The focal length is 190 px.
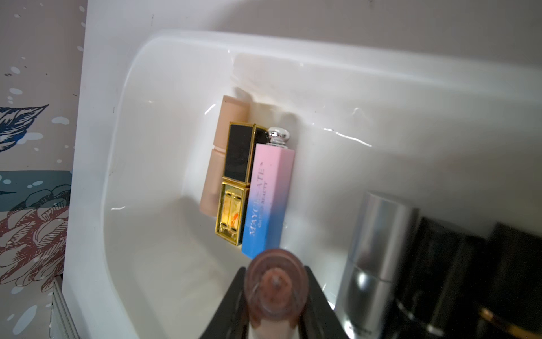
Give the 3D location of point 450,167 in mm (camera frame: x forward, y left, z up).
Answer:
(84, -80, 0)

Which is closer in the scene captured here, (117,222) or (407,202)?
(407,202)

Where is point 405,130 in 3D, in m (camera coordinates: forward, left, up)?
(0.091, -0.065, 0.017)

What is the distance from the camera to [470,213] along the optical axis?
82 mm

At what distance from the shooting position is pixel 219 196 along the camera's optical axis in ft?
0.46

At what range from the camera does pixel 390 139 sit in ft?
0.31

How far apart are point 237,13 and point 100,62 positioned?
335 millimetres

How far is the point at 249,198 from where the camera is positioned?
0.12 metres

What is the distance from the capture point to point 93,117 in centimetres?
34.9

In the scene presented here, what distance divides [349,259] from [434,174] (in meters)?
0.06

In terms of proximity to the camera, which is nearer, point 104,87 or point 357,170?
point 357,170

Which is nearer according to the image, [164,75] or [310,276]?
[310,276]

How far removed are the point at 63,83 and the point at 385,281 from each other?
0.65 meters

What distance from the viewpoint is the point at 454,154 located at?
0.08 meters

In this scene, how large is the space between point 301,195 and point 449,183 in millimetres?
73

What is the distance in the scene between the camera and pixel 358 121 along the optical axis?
0.10 m

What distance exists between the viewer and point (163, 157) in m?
0.16
